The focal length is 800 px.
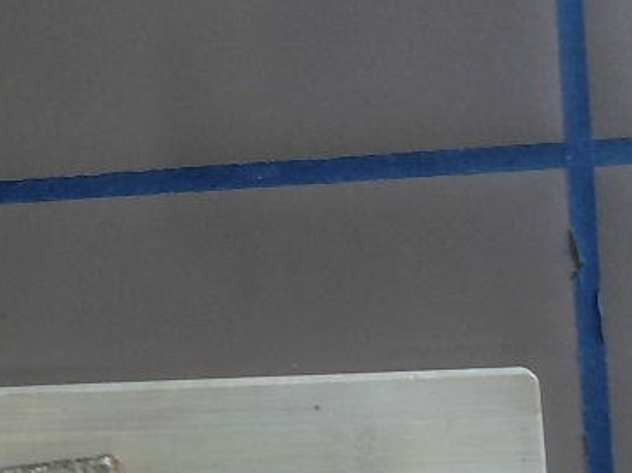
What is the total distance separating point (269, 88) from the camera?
317 millimetres

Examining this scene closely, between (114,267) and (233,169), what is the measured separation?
2.45 inches

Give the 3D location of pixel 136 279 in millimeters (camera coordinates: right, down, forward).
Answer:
(-72, 17, 320)

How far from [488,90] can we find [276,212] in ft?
0.312

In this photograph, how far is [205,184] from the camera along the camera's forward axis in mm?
318

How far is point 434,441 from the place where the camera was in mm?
292

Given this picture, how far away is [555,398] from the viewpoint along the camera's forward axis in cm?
30.1

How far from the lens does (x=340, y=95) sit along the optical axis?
31.4cm

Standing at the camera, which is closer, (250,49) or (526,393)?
(526,393)

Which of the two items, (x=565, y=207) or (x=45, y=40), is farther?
(x=45, y=40)

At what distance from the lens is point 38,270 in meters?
0.324

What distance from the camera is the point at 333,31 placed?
31.5cm

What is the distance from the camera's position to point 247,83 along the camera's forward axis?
0.318 metres

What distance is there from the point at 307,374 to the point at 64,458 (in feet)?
0.324

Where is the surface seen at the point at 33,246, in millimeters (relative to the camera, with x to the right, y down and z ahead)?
(-115, 4, 325)

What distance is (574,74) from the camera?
305 mm

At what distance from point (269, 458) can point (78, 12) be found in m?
0.194

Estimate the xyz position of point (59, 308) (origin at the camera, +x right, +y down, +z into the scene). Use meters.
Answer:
(-0.104, 0.029, 0.322)

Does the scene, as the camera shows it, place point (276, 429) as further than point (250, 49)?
No

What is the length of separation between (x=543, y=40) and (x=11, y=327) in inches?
9.46

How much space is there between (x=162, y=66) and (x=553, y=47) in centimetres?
15.4
